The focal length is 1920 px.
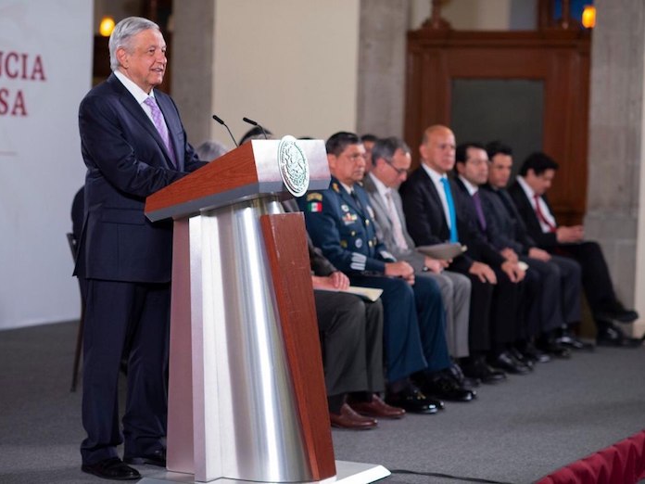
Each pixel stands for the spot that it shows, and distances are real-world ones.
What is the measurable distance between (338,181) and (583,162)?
6845mm

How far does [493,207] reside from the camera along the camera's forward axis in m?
12.5

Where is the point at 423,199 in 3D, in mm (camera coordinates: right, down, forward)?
(565, -237, 10767)

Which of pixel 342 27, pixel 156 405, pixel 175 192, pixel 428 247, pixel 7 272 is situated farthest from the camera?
pixel 342 27

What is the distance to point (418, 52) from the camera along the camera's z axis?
16141 mm

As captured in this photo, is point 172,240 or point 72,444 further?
point 72,444

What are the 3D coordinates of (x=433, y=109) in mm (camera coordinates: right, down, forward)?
(938, -1118, 16231)

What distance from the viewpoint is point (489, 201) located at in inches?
490

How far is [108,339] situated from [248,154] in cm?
135

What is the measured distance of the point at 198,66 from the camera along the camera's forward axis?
15.9 m

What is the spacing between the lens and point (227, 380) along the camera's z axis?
567 centimetres

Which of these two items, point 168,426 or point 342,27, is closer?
point 168,426

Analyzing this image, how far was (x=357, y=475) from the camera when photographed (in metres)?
5.84

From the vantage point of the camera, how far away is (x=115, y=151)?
6162 millimetres

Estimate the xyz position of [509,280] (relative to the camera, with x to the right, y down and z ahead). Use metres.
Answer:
(1.13, 0.23, 11.56)

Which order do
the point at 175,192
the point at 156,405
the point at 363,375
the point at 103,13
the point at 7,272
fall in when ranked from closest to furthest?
the point at 175,192, the point at 156,405, the point at 363,375, the point at 7,272, the point at 103,13

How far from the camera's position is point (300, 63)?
15539mm

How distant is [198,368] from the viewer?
5.69 metres

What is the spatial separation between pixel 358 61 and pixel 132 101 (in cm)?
922

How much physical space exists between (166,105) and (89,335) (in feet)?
2.77

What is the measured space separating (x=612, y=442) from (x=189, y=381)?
275cm

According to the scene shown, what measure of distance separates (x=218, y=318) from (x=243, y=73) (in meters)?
10.2

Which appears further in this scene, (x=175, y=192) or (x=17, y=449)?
(x=17, y=449)
